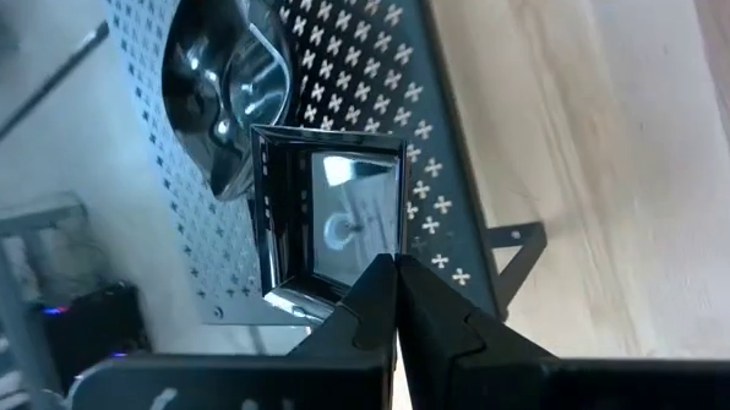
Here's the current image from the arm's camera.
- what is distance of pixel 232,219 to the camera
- Somewhere near 24.3 cm.
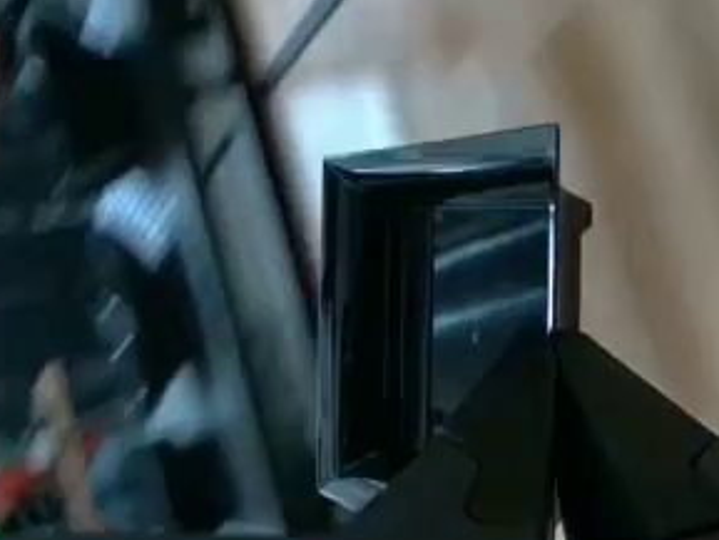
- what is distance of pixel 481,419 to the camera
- Somewhere near 7.8 cm.
